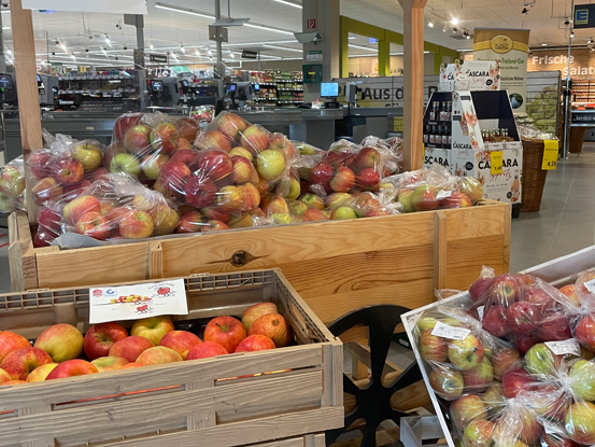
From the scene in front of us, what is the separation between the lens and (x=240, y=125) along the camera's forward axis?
78.6 inches

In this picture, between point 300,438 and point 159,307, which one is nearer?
point 300,438

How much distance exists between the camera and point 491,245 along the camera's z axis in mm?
1995

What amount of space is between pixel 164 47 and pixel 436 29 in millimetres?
11337

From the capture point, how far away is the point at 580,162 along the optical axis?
481 inches

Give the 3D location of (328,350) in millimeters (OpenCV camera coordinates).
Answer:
(58, 235, 1118)

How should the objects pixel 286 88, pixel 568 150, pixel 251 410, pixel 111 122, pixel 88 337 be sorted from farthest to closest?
pixel 286 88, pixel 568 150, pixel 111 122, pixel 88 337, pixel 251 410

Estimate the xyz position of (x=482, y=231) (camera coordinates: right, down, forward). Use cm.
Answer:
(60, 2, 196)

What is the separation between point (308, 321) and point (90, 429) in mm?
464

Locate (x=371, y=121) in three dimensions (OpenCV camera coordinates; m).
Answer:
(1.29, -1.78, 10.55)

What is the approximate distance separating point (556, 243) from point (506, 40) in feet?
11.3

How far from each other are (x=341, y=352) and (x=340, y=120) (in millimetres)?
10006

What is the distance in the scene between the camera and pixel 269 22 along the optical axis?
1806 centimetres

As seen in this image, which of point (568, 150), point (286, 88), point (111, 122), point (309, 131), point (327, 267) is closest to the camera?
point (327, 267)

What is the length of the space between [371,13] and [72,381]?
56.4 feet

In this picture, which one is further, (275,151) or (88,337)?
(275,151)

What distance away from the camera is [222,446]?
3.58ft

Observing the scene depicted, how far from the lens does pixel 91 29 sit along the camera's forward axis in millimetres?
19123

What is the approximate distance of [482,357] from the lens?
52.5 inches

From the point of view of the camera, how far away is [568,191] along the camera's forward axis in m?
8.13

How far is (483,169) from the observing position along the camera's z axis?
18.7 ft

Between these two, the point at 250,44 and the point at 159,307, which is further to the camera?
the point at 250,44

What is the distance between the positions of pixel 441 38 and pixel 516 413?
23.6 metres
